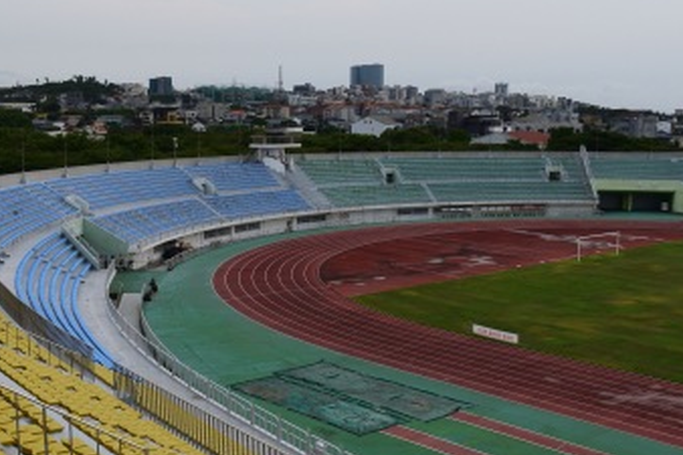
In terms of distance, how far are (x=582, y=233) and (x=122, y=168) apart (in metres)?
29.9

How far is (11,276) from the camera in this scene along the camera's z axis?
31.0 metres

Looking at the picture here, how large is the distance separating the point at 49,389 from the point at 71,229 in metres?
27.7

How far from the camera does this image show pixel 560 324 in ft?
105

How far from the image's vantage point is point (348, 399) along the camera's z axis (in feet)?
75.3

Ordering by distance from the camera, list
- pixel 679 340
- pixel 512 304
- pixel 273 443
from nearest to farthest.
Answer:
pixel 273 443, pixel 679 340, pixel 512 304

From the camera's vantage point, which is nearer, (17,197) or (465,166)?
(17,197)

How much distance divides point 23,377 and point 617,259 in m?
37.6

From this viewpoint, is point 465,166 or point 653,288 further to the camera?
point 465,166

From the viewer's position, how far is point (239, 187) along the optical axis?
59.3 meters

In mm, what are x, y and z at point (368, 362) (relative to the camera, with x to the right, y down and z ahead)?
(828, 4147, 26677)

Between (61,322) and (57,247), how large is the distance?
12494 millimetres

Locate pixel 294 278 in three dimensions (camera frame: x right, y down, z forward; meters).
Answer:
(-2.22, 2.36, 40.60)

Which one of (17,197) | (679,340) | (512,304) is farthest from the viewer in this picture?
(17,197)

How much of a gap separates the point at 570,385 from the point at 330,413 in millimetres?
7215

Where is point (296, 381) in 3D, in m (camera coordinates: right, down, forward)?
(-1.29, 4.37, 24.60)

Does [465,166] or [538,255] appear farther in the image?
[465,166]

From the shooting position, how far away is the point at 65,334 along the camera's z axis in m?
23.9

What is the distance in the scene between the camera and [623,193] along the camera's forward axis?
2848 inches

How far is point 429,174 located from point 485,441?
51.2 meters

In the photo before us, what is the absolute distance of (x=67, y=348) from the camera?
22610mm

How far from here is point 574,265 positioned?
45052 mm

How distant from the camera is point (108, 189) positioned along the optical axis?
50.6 meters
